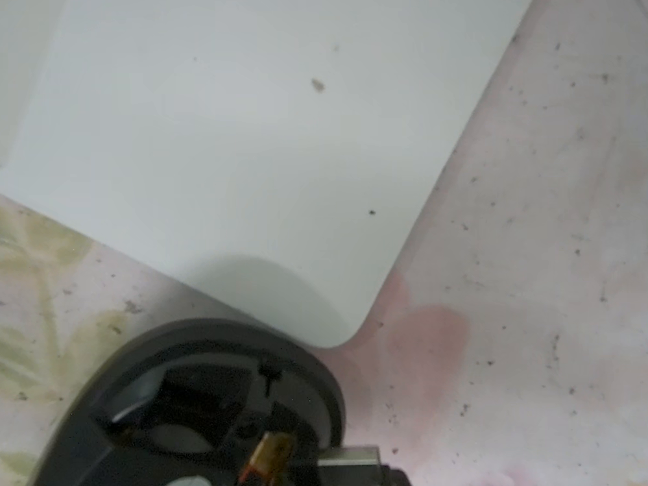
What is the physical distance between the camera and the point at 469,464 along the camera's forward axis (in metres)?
0.128

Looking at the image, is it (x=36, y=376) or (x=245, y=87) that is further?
(x=36, y=376)

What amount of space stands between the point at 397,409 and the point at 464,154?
0.068 meters

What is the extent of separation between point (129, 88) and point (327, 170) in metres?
0.045

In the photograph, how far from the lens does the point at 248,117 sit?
0.311 ft

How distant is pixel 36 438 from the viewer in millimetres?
119

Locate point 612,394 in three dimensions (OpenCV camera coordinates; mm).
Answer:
(84, 41, 125)

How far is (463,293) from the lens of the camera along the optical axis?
0.381 ft

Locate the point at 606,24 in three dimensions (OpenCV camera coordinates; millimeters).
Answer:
(68, -49, 103)

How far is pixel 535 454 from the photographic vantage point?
0.128m

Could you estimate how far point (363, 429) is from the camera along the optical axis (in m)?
0.123

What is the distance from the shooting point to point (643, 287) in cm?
11.8

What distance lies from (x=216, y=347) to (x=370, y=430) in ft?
0.179

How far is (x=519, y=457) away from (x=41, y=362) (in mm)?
136

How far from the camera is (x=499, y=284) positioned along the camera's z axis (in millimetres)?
116

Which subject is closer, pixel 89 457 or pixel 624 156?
pixel 89 457

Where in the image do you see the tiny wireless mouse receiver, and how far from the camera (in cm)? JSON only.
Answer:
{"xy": [348, 477], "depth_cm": 8.6}
